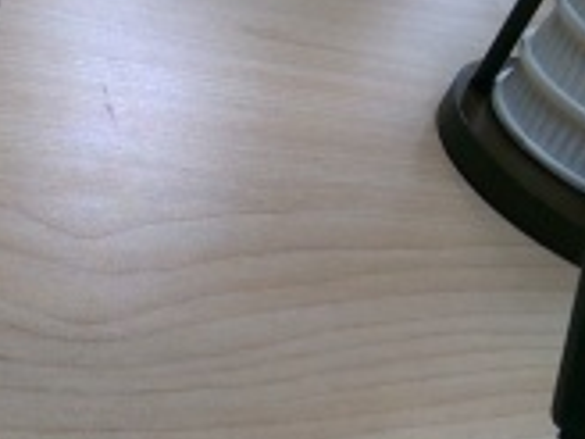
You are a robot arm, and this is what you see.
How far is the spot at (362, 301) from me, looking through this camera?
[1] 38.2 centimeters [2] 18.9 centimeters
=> 2
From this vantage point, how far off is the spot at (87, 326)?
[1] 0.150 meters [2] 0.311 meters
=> 1
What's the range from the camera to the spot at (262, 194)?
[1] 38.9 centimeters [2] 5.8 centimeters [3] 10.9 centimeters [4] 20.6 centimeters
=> 4
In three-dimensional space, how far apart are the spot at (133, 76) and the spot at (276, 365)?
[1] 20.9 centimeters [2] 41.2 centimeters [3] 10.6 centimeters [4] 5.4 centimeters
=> 3
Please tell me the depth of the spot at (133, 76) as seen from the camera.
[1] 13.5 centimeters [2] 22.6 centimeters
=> 2
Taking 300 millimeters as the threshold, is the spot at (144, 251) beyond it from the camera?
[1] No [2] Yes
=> 1
